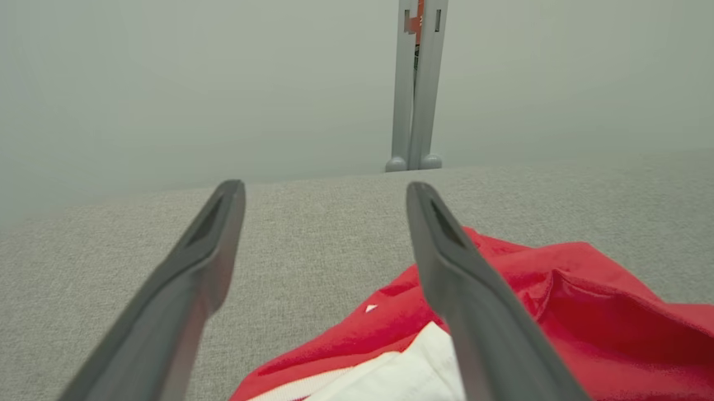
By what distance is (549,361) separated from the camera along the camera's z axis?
0.218 feet

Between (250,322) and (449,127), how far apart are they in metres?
0.584

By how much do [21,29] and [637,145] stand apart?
1.111 m

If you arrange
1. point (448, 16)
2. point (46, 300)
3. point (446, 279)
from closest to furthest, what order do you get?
point (446, 279), point (46, 300), point (448, 16)

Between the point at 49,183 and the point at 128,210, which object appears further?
the point at 49,183

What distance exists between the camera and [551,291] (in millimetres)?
234

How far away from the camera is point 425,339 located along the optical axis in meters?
0.202

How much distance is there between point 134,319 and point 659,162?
569 mm

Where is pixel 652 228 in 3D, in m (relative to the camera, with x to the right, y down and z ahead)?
(0.246, 0.023, 0.359)

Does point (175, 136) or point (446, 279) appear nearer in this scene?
point (446, 279)

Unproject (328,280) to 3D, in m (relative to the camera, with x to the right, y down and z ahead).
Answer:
(-0.021, 0.057, 0.294)

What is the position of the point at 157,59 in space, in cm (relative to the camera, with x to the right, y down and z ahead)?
(-31.5, -22.4, 59.4)

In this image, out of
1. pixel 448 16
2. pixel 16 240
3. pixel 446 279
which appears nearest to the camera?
pixel 446 279

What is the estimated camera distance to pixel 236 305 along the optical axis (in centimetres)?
27.1

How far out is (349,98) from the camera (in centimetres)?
68.4

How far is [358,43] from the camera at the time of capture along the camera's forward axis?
0.638 meters

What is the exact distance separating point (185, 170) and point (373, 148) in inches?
13.55

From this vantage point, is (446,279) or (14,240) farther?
(14,240)

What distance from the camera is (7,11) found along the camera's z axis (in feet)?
1.695

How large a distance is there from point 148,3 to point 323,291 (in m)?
0.531

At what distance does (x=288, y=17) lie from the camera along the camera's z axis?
59.8 cm

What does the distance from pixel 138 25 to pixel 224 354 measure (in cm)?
54.7

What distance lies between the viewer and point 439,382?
186mm
